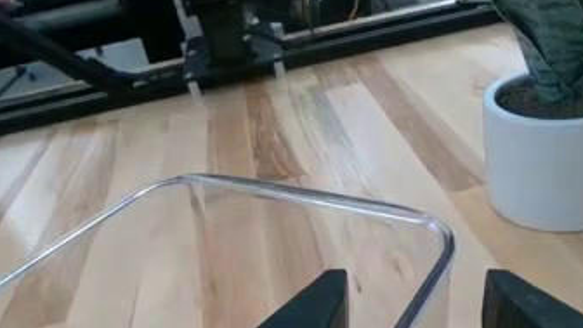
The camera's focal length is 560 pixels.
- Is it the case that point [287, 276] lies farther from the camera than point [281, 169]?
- no
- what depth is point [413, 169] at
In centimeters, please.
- 41.6cm
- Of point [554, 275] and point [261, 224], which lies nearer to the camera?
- point [554, 275]
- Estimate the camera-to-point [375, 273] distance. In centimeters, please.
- 31.9cm
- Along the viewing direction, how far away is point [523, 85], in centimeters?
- 34.9cm
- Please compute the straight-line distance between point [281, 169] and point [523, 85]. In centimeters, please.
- 19.9cm
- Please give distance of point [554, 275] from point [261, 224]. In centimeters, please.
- 19.5cm
